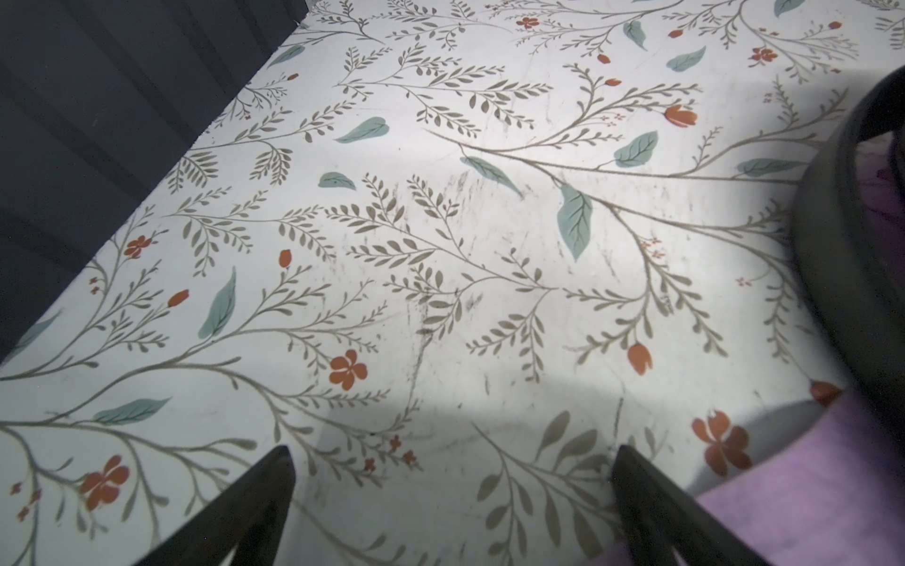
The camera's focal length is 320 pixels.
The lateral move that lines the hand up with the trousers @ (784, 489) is 9.6 cm right.
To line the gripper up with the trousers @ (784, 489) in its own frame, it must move 0.3 cm down.
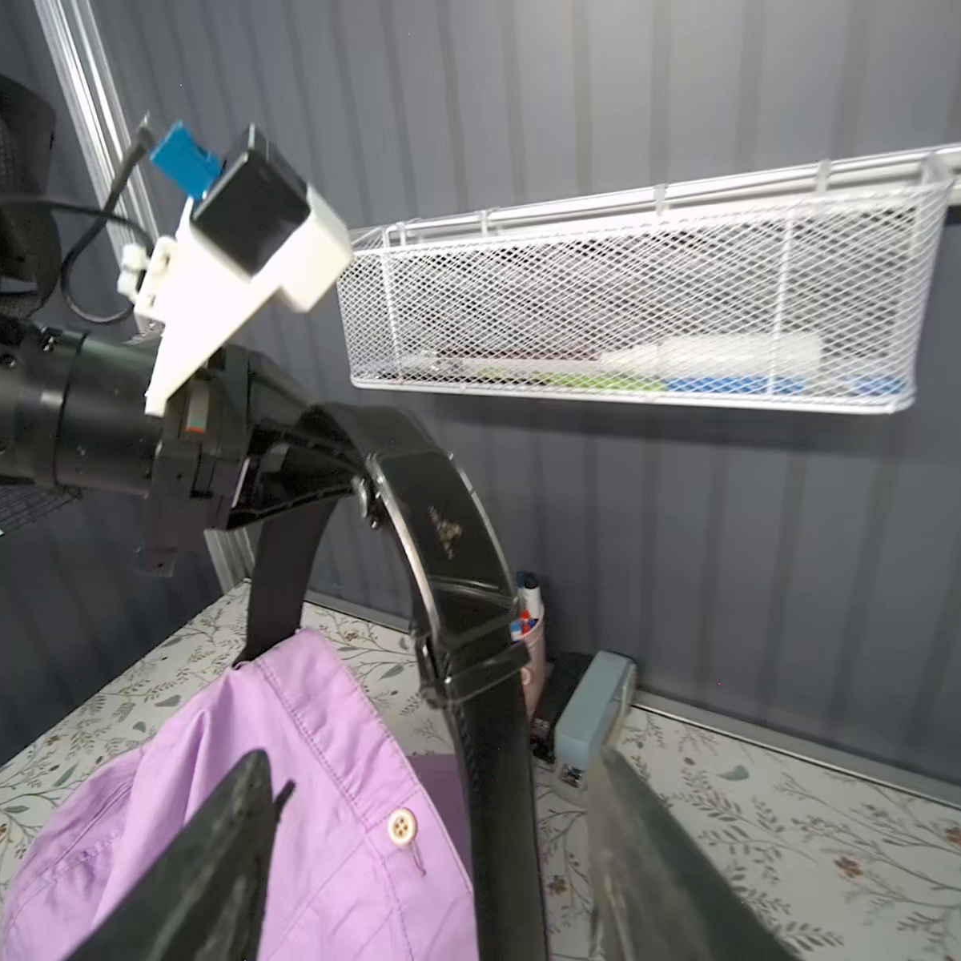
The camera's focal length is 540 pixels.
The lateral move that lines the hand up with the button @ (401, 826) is 1.7 cm left.
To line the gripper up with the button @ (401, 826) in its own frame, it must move 14.9 cm down.
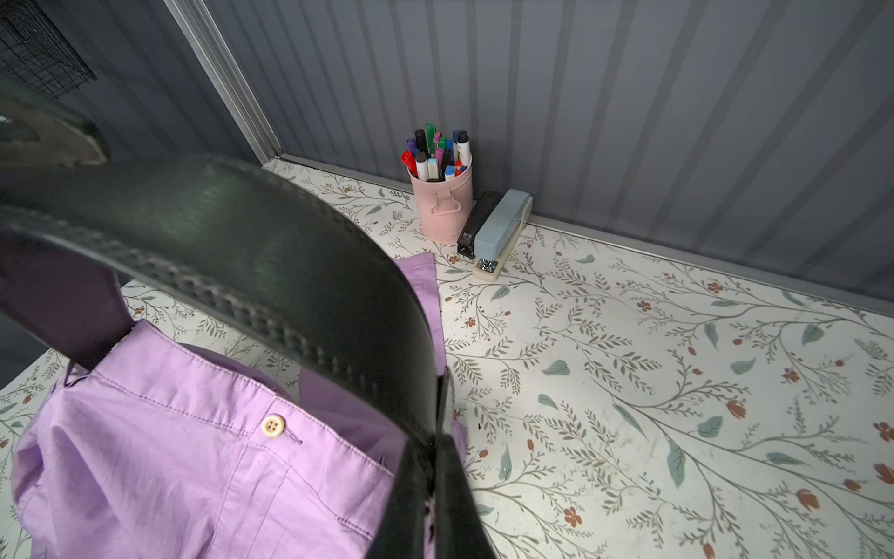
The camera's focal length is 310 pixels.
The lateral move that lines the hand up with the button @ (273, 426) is 11.4 cm left.
